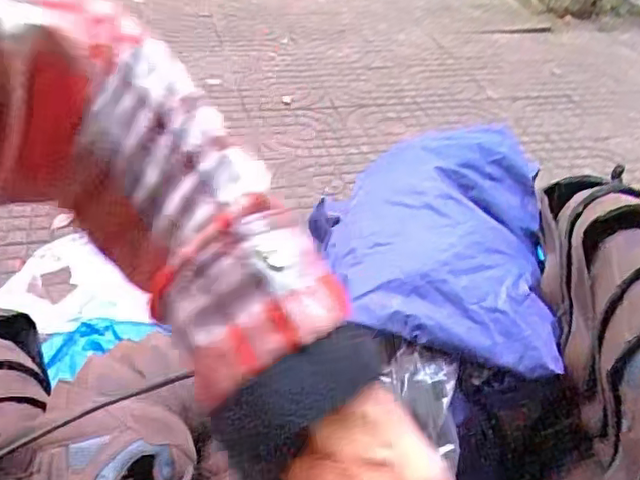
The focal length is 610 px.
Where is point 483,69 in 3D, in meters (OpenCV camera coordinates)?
(0.573, -0.596, 2.135)

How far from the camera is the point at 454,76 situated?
2.04 metres

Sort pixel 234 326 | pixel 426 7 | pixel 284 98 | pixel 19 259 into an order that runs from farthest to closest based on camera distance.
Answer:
pixel 426 7 → pixel 284 98 → pixel 19 259 → pixel 234 326

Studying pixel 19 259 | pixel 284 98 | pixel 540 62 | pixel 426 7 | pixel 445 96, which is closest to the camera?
pixel 19 259

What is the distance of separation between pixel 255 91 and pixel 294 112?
0.400ft

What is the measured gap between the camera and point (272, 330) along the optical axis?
0.20 m

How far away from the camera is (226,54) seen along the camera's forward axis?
2099mm

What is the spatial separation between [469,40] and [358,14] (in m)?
0.47

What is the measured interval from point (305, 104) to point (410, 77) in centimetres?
44.6

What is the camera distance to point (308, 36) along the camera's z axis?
2.19 metres

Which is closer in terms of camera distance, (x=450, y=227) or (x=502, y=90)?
(x=450, y=227)

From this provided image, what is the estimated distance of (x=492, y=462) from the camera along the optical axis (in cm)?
68.0

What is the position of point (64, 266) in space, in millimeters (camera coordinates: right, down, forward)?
(-459, 48, 1098)

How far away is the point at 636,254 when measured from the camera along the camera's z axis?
0.59 m

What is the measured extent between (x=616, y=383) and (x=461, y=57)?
1761 millimetres

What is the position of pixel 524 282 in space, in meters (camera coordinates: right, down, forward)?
(0.215, 0.045, 0.639)

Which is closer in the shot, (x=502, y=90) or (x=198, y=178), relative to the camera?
(x=198, y=178)

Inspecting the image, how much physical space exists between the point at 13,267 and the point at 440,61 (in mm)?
1553

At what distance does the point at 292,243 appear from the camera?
0.22 m

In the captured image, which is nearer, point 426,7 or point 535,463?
point 535,463

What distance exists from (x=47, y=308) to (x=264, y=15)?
164.1cm

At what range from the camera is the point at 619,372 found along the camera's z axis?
57.2 centimetres

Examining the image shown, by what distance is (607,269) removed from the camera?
60.1cm
